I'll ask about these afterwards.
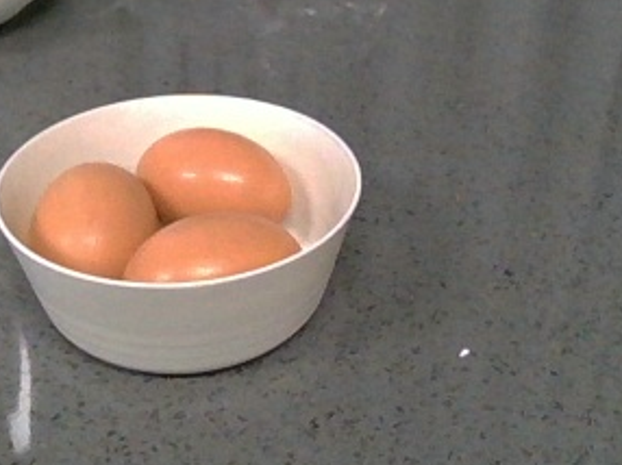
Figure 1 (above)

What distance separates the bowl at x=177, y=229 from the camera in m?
Roughly 0.258 m.
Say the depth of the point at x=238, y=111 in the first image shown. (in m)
Close to 0.320 m.
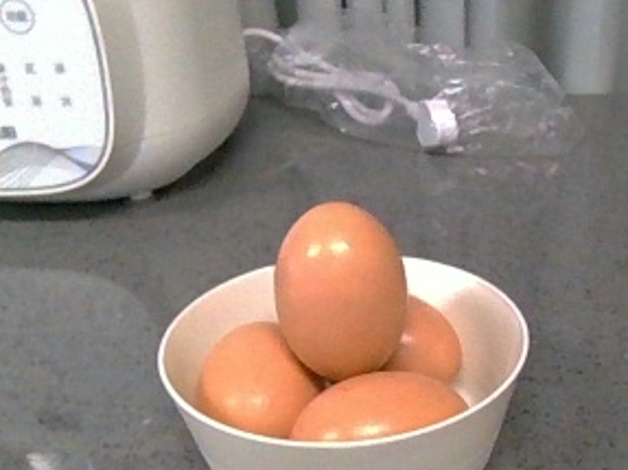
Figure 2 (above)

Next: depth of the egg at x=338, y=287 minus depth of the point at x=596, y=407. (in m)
Estimated -0.048 m.
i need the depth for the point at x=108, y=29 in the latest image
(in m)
Looks like 0.454 m.
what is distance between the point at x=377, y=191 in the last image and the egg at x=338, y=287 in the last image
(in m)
Roughly 0.275 m.
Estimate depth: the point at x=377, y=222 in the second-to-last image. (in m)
0.343 m from the camera.
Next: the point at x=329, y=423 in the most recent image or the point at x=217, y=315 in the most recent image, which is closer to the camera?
The point at x=329, y=423 in the most recent image is nearer the lens.
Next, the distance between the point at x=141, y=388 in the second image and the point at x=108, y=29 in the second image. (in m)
That's roughly 0.194 m.
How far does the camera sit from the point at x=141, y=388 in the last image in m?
Maybe 0.348 m.
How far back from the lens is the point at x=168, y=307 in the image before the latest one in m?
0.236 m.
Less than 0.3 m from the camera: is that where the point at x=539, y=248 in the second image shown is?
No.
